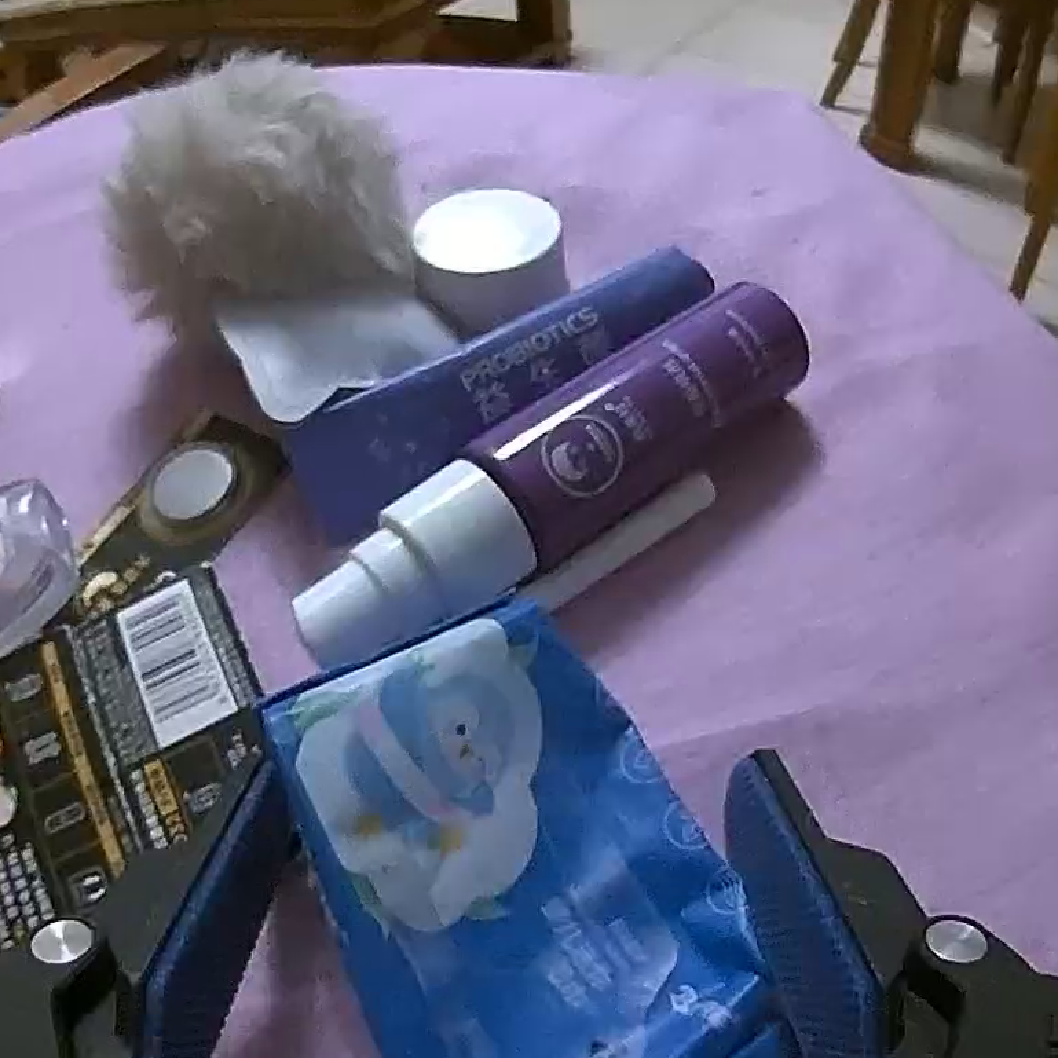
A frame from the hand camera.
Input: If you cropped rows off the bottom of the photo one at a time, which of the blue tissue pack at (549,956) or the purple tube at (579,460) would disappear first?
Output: the blue tissue pack
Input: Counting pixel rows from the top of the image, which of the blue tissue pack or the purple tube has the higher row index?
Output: the blue tissue pack
